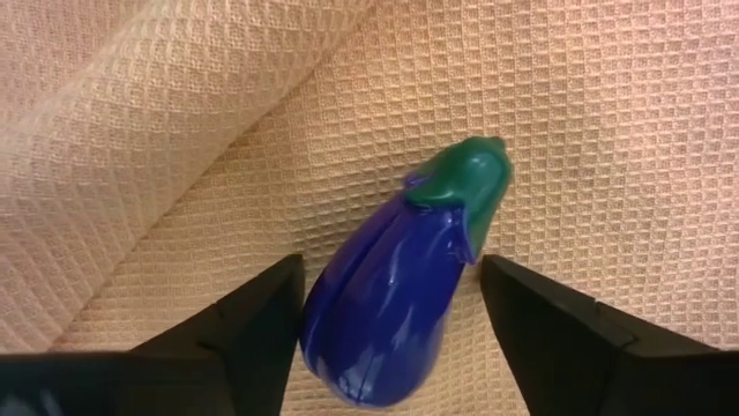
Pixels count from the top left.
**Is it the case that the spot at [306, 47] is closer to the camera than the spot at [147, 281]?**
Yes

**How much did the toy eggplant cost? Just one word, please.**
Unknown

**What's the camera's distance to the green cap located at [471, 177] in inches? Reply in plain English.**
The green cap located at [471, 177] appears at a camera distance of 3.4 in.

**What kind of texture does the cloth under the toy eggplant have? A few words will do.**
A grid-like waffle weave

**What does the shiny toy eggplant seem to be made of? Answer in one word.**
Plastic

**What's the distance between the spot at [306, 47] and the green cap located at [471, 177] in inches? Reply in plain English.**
The distance from the spot at [306, 47] to the green cap located at [471, 177] is 1.8 in.

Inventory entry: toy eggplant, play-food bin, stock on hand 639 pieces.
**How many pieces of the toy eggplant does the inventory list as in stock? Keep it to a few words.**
639 pieces

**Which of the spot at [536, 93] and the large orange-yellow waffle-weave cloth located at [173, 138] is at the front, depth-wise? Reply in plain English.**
Checking the spot at [536, 93] against the large orange-yellow waffle-weave cloth located at [173, 138], the one with less depth is the large orange-yellow waffle-weave cloth located at [173, 138].

